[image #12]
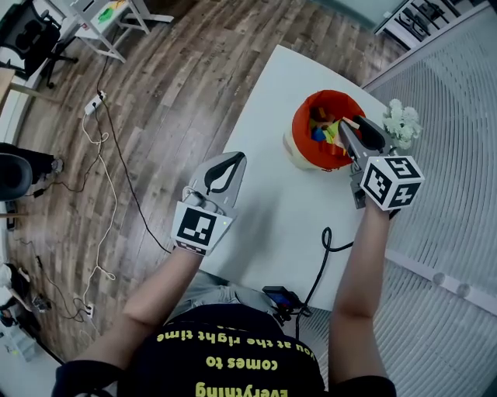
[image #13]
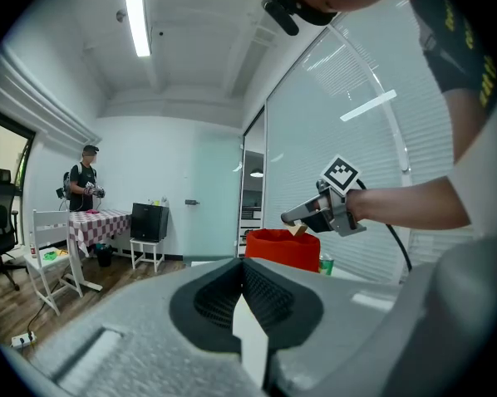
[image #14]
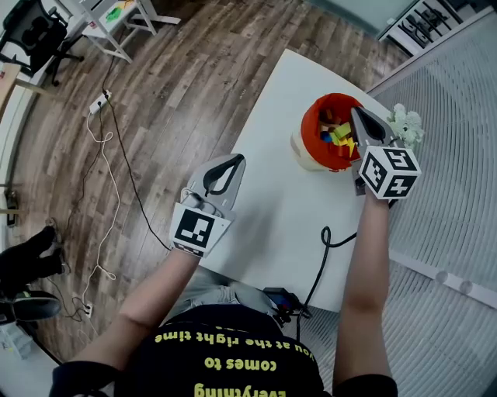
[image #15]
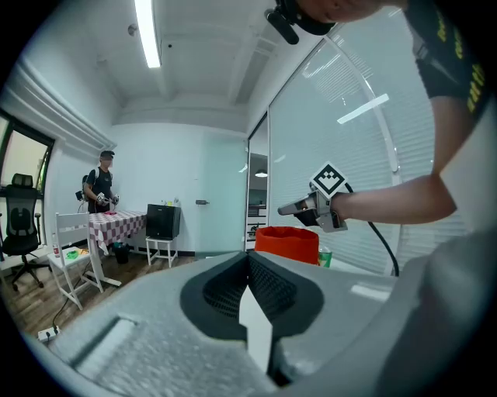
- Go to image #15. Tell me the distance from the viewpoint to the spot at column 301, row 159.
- 0.85 m
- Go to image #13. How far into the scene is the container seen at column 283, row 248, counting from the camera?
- 0.23 m
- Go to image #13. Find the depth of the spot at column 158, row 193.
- 1.74 m
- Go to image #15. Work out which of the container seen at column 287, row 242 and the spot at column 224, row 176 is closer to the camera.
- the container seen at column 287, row 242
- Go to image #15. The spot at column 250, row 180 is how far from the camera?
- 2.26 m
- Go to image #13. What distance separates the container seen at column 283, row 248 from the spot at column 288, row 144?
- 0.98 m
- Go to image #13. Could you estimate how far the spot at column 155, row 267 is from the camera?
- 1.37 m
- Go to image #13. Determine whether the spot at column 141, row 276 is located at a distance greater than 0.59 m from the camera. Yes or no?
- yes
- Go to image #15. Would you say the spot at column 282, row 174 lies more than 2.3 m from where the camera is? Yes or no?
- no
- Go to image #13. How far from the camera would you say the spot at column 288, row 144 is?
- 0.99 m
